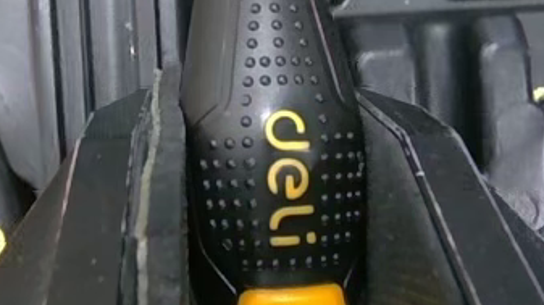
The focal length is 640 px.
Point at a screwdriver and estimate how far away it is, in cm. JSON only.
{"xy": [268, 97], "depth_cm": 7.6}
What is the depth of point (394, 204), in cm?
7.1
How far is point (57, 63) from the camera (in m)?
0.104
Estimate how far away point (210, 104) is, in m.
0.078
